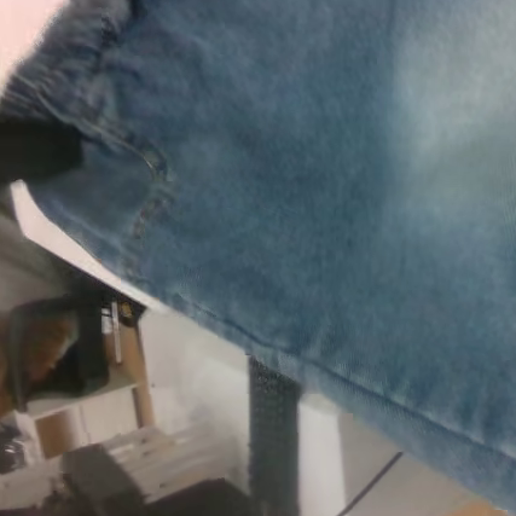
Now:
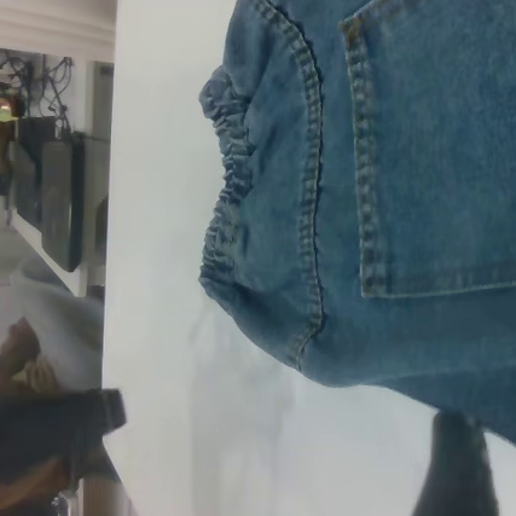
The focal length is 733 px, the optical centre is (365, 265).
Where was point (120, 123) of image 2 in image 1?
out of view
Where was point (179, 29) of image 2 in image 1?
out of view
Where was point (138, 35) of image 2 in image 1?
out of view
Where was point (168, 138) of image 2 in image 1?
out of view
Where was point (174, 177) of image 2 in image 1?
out of view
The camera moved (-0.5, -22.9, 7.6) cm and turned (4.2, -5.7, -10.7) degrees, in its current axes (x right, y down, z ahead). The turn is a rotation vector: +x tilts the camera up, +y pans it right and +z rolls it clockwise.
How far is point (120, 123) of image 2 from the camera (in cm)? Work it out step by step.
Same point in image 1: out of view, so can't triangulate
Estimated depth: about 74.0 cm
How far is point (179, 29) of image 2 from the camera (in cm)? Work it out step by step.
Same point in image 1: out of view, so can't triangulate
Estimated depth: about 57.1 cm
